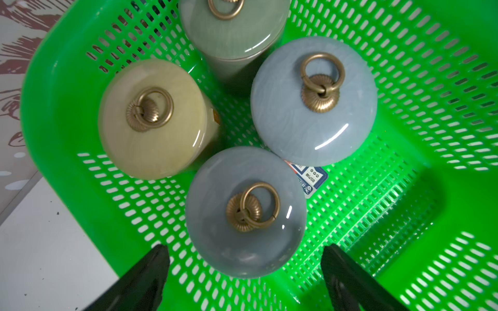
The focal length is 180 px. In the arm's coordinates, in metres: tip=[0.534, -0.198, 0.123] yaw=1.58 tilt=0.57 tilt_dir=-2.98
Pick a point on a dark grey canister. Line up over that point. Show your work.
Dark grey canister: pixel (245, 212)
Going straight down, the gripper lands at: (247, 244)
Error right in the image ≈ -0.001 m
Error up in the image ≈ 0.018 m
Image right, in the arm's axes = (cos(yaw), sin(yaw)) = (cos(1.58), sin(1.58)) = (-0.009, 1.000)
Image up, in the arm's axes = (-sin(yaw), cos(yaw)) = (-1.000, -0.009)
Move = error right × image right + error up × image up = -0.001 × (-0.009, 1.000) + 0.018 × (-1.000, -0.009) = (-0.018, -0.001) m
New position = tip + move = (0.534, -0.198) + (-0.018, -0.001) = (0.516, -0.199) m
Distance to move = √((-0.018)² + (-0.001)²) = 0.018 m
Already lined up (within 0.02 m)? 0.018 < 0.02, so yes
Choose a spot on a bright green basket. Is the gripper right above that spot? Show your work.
Bright green basket: pixel (67, 107)
Going straight down, the gripper lands at: (247, 244)
Error right in the image ≈ -0.141 m
Error up in the image ≈ 0.087 m
Image right, in the arm's axes = (cos(yaw), sin(yaw)) = (cos(1.58), sin(1.58)) = (-0.009, 1.000)
Image up, in the arm's axes = (-sin(yaw), cos(yaw)) = (-1.000, -0.009)
Move = error right × image right + error up × image up = -0.141 × (-0.009, 1.000) + 0.087 × (-1.000, -0.009) = (-0.086, -0.142) m
New position = tip + move = (0.534, -0.198) + (-0.086, -0.142) = (0.448, -0.340) m
Distance to move = √((-0.086)² + (-0.142)²) = 0.166 m
Lined up (within 0.02 m)? 0.166 ≥ 0.02, so no
